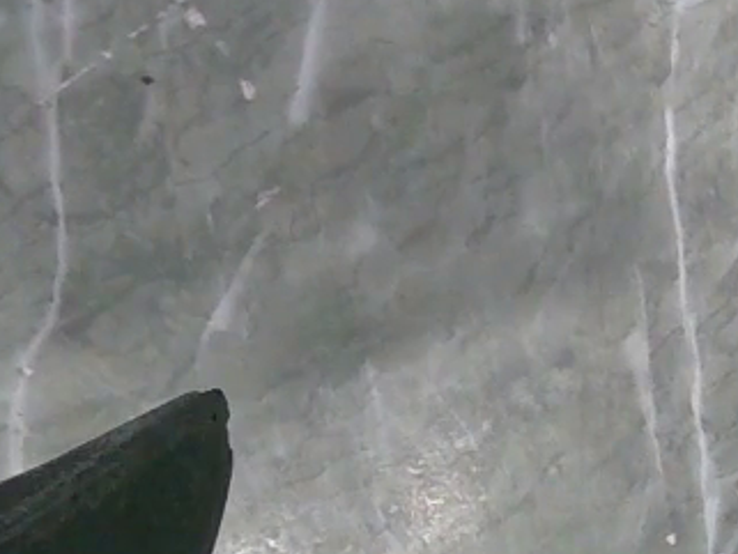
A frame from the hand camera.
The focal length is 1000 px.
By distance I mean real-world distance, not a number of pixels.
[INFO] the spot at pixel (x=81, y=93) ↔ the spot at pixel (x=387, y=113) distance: 2.2 inches.
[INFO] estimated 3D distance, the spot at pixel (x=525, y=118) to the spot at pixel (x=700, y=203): 1.7 inches.
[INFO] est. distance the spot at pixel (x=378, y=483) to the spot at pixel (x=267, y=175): 2.7 inches.
